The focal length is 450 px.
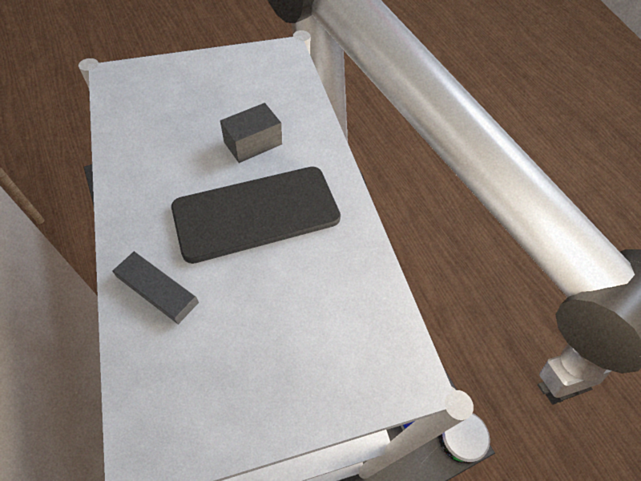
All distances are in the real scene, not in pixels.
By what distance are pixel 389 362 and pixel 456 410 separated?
0.058 m

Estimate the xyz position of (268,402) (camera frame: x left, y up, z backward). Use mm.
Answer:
(38, -117, -331)

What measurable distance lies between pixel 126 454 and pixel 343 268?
21.0 centimetres

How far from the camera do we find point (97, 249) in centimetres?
39.0

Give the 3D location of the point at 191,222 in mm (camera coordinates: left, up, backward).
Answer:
(114, 16, -399)

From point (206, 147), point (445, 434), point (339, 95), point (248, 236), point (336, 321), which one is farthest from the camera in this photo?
point (445, 434)

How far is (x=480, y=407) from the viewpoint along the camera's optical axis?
153.6 centimetres

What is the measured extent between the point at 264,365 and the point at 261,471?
0.888 feet

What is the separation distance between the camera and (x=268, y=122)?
0.437 metres

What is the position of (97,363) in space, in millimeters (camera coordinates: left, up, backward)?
(650, -358, -1324)

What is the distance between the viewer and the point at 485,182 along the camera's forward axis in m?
0.537

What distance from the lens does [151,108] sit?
481 mm

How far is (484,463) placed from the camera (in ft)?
4.742

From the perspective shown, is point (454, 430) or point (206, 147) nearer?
point (206, 147)

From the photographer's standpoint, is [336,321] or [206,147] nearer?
[336,321]

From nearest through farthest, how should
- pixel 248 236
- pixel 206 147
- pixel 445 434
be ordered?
pixel 248 236 < pixel 206 147 < pixel 445 434

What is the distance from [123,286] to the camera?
37.3cm

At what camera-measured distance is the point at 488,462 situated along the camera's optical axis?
4.747 ft

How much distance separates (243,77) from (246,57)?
0.035 m

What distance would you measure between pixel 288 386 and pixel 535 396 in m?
1.507

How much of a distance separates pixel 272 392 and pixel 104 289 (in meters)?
0.162

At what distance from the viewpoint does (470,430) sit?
2.663ft

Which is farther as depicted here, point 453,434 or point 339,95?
point 453,434
